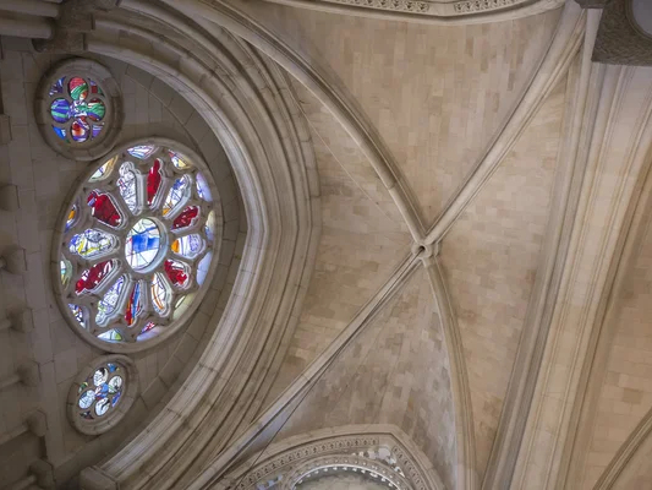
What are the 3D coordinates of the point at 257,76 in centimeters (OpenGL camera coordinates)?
(-84, 206, -824)

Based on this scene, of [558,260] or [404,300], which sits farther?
[404,300]

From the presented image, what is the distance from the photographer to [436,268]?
8.80 meters

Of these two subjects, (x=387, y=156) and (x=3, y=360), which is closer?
(x=3, y=360)

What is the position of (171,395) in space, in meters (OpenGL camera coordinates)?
(-2.11, -2.05, -9.17)

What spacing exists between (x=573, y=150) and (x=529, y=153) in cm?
62

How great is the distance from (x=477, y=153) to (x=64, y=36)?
4.61 metres

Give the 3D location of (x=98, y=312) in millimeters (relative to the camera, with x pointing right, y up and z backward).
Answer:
(-2829, -844, -8332)

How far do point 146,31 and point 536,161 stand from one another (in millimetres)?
4476

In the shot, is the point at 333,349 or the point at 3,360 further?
the point at 333,349

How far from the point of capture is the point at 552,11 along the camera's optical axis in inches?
249

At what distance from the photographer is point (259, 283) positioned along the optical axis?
31.7ft

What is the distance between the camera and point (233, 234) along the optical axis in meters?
9.93

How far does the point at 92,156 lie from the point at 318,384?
4.27 m

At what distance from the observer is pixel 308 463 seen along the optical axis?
9146 millimetres

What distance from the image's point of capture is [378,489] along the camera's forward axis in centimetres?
908

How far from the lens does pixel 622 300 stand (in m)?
7.54

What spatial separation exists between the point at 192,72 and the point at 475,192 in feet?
12.0

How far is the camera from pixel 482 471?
7.99 meters

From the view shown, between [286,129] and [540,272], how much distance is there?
12.1ft

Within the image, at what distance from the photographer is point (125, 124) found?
787cm
